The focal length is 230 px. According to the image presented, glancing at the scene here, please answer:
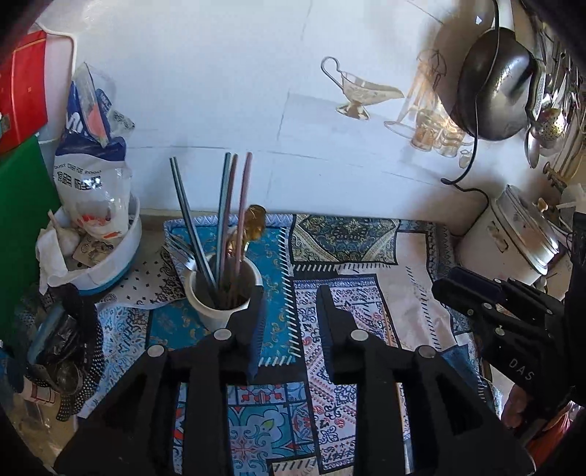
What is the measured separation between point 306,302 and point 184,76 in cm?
38.2

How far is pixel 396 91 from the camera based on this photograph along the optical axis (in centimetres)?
25.4

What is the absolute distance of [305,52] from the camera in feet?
0.694

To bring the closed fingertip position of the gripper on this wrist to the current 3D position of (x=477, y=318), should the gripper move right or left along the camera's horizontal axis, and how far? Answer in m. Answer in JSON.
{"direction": "right", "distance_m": 0.128}

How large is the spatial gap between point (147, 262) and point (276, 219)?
9.41 inches

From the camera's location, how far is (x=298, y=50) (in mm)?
209

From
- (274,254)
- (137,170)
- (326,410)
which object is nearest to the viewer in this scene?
(326,410)

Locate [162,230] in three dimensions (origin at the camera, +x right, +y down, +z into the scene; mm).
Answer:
(-249, -10, 376)

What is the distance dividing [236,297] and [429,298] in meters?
0.386

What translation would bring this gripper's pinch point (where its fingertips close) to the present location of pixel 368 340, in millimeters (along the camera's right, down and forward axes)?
(28, 4, -56)

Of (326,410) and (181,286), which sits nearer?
(326,410)

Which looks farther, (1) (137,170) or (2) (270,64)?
(1) (137,170)

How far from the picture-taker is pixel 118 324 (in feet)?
0.806

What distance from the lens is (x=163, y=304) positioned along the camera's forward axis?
291 millimetres

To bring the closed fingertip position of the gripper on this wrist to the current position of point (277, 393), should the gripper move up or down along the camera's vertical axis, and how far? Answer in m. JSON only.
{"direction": "down", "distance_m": 0.177}

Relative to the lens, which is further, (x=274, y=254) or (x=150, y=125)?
(x=274, y=254)

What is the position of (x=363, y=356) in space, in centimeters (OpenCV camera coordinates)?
(2.5, 4.2, 6.8)

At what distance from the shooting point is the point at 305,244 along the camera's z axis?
440 millimetres

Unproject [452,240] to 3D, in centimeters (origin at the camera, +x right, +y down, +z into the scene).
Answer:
(43.0, 1.2, 49.9)

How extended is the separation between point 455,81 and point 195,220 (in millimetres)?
504

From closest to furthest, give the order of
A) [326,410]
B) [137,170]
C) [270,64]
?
[270,64] < [326,410] < [137,170]

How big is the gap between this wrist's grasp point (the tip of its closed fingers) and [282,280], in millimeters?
250

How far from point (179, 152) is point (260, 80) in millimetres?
160

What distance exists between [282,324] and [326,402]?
0.451 ft

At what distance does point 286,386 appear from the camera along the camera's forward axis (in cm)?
25.8

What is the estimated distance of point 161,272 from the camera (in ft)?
1.040

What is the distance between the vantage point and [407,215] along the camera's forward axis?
0.460 metres
